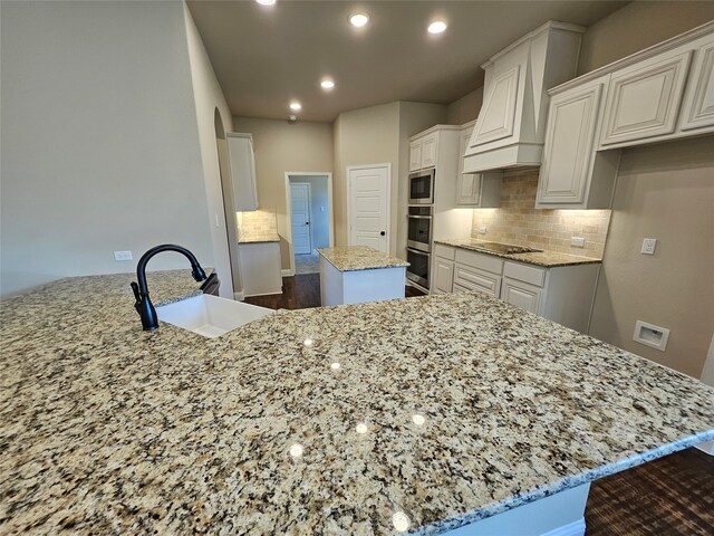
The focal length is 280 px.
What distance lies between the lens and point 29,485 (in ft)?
1.55

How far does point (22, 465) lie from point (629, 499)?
2.24 m

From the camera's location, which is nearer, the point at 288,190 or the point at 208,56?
the point at 208,56

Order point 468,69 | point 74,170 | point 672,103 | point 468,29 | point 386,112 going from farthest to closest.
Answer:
1. point 386,112
2. point 468,69
3. point 468,29
4. point 74,170
5. point 672,103

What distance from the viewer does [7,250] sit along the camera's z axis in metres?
2.08

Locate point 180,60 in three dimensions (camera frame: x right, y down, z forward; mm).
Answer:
(-1303, -1525, 2057)

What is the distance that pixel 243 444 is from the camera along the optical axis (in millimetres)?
542

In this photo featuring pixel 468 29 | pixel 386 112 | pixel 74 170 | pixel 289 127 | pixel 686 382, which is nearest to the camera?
pixel 686 382

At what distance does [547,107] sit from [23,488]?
351cm

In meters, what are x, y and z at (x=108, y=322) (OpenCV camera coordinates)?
(-1.05, 0.23, 1.18)

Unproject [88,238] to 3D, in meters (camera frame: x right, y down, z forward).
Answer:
(-2.08, -0.23, 2.17)

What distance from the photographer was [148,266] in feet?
7.37

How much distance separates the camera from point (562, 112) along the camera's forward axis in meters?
2.34

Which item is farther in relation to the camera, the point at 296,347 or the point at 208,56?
the point at 208,56

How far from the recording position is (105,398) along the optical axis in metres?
0.70

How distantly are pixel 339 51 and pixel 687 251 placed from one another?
10.8 ft

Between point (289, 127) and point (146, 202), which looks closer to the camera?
point (146, 202)

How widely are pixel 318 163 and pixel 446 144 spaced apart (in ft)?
8.29

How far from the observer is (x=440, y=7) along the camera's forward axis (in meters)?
2.20

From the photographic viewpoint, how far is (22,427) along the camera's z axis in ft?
2.01

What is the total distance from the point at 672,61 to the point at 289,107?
165 inches

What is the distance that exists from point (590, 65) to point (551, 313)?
216 cm

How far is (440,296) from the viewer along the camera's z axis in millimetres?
1396
